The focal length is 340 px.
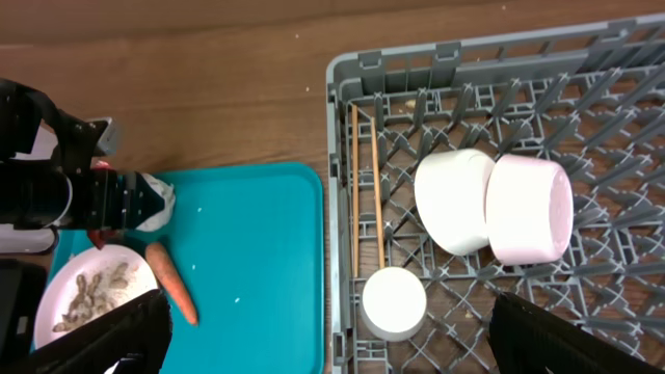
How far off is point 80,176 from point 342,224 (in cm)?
28.3

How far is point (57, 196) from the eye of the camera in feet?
1.059

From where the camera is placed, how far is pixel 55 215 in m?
0.328

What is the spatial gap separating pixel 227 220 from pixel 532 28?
1.780ft

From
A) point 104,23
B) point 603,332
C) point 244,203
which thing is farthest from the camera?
point 104,23

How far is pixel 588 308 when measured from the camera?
1.206 ft

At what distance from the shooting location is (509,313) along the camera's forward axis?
86mm

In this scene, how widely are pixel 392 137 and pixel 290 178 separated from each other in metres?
0.156

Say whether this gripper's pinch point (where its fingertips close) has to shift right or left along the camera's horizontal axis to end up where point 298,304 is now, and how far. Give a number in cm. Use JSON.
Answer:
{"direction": "left", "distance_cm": 3.9}

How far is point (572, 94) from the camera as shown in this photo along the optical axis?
454 millimetres

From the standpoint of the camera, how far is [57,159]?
34.4 cm

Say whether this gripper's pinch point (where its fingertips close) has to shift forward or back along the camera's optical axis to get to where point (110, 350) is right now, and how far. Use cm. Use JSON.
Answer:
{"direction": "back", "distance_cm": 2.5}

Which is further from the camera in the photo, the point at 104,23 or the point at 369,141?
the point at 104,23

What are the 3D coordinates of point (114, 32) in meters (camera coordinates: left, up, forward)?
(0.417, 0.297, 0.648)

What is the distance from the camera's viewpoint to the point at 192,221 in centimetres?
49.6

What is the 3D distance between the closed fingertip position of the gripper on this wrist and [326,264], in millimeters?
357

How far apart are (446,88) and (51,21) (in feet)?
2.390

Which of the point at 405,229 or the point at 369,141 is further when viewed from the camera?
the point at 369,141

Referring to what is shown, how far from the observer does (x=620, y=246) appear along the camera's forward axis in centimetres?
37.4

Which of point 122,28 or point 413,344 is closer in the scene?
point 413,344

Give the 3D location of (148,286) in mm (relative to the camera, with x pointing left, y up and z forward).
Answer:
(252, -140, 466)

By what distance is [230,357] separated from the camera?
0.427 metres

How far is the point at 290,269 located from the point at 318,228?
0.218ft

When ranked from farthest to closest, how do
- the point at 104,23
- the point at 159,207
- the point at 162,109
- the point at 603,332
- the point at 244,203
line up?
the point at 104,23
the point at 162,109
the point at 244,203
the point at 159,207
the point at 603,332

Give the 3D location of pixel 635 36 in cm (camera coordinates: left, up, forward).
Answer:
(-36.8, 17.9, 40.2)

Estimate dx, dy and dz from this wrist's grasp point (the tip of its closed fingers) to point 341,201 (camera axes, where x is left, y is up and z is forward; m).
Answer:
(-0.014, 0.017, 0.293)

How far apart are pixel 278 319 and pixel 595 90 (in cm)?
48.0
